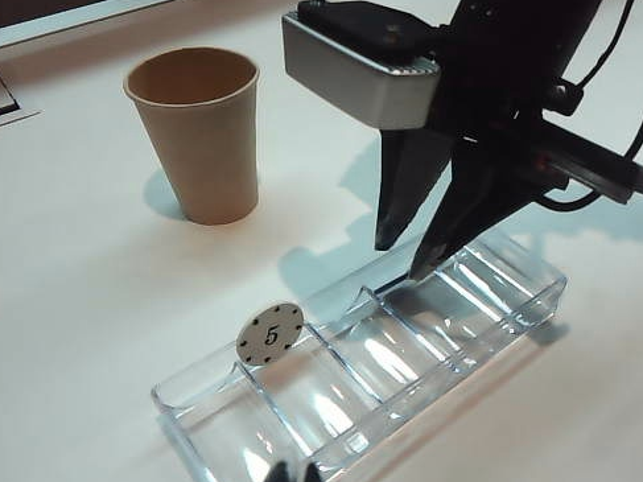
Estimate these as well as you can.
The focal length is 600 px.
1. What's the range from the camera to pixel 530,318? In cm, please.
32.0 centimetres
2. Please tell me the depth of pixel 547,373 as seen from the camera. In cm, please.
29.5 centimetres
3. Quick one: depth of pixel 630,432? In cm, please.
26.9 centimetres
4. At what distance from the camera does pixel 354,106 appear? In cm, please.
21.8 centimetres
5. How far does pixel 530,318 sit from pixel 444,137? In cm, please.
11.0 centimetres
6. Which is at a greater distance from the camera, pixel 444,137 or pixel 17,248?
pixel 17,248
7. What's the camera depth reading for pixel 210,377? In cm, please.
30.5 centimetres
